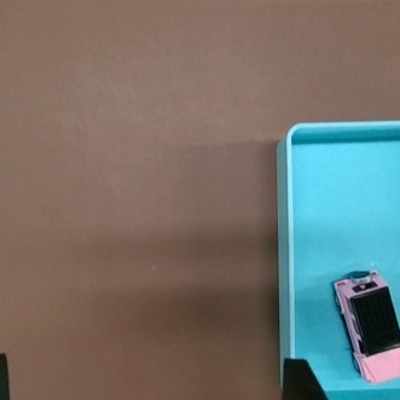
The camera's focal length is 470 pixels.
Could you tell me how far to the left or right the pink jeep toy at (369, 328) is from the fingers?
Right: 21.4 centimeters
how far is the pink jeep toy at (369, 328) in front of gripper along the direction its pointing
Roughly 31.7 centimeters
